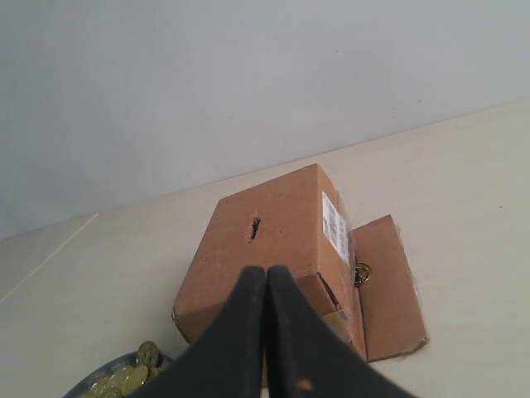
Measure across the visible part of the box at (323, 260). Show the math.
Physical size ~ 20.6 cm
Edge pixels: (199, 247), (407, 269)
Apparent size = sqrt((407 - 199)**2 + (269 - 247)**2) = 209 px
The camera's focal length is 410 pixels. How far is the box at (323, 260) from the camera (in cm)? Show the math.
Depth = focal length * physical size / apparent size = 410 * 20.6 / 209 = 40.4 cm
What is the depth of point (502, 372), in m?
0.283
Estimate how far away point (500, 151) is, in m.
0.496
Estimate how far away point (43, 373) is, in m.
0.538
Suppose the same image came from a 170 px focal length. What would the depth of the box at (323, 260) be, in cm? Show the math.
Depth = focal length * physical size / apparent size = 170 * 20.6 / 209 = 16.8 cm
